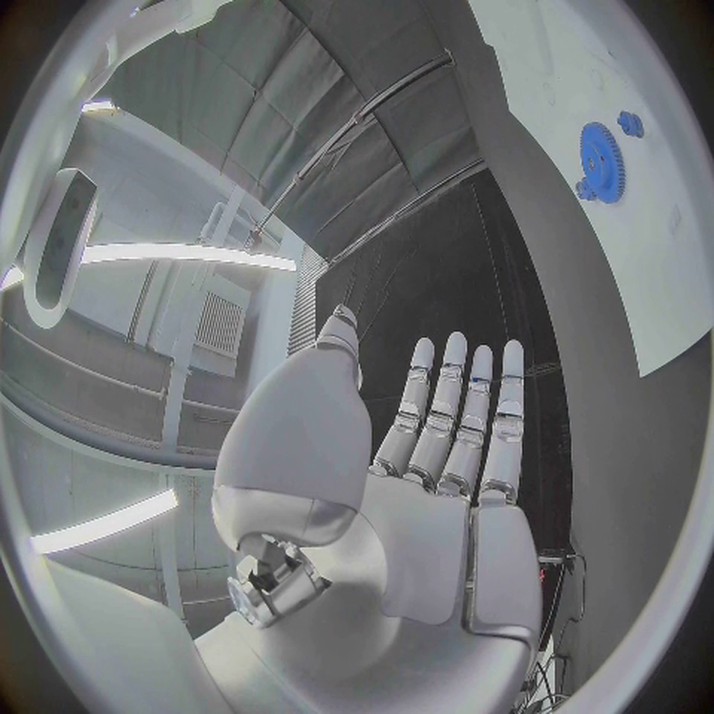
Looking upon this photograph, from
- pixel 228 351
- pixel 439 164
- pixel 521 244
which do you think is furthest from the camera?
pixel 228 351

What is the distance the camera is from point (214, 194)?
5.703 ft

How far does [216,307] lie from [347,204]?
1.564m

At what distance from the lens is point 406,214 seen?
999mm

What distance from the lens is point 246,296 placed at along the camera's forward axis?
2013 millimetres

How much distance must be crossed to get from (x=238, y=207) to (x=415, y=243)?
2299mm

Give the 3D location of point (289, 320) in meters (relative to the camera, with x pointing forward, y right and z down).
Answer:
(1.644, -0.602, -0.252)

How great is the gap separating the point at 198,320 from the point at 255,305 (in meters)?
0.676

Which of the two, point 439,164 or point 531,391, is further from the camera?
point 439,164

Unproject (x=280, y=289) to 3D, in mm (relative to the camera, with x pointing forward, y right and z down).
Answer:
(1888, -797, -546)

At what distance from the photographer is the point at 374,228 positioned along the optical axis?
1192mm

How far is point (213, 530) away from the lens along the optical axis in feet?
4.902

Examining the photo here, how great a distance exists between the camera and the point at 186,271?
1.531m

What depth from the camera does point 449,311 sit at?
76.6cm

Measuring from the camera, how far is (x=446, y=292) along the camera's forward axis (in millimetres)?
786

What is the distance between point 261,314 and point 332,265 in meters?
1.131

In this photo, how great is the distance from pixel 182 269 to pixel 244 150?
138.0 cm

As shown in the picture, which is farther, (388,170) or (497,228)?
(388,170)

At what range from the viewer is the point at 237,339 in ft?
6.153

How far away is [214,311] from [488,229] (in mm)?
2263

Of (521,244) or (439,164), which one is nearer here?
(521,244)

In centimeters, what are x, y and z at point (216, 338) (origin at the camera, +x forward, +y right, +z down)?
(170.8, -142.2, -15.2)

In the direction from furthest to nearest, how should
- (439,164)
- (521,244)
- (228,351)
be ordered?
(228,351) > (439,164) > (521,244)
